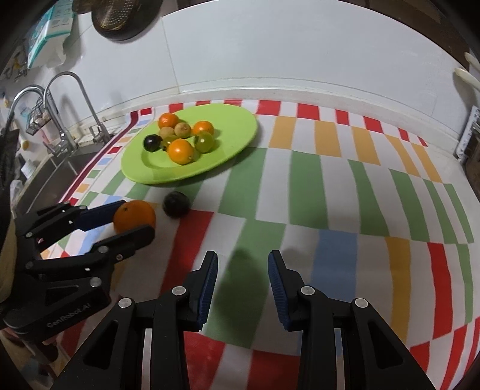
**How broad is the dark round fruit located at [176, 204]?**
about 2.8cm

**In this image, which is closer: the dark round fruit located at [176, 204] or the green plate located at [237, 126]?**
the dark round fruit

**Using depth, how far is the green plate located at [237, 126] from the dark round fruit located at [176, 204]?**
about 16.0cm

